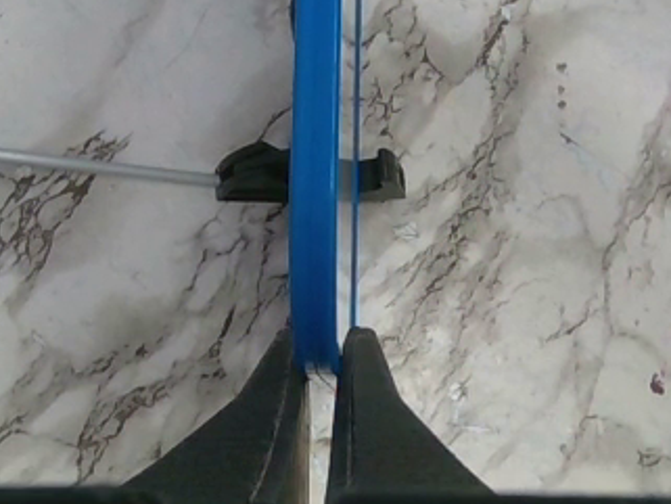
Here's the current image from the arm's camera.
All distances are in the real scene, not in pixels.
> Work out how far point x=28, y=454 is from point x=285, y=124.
Looks like 15.3 cm.
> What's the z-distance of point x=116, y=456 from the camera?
Looks like 28.2 cm.
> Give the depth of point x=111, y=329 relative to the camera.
Close to 28.9 cm.
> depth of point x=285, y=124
32.8 cm from the camera.
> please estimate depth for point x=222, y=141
I'd say 31.7 cm.
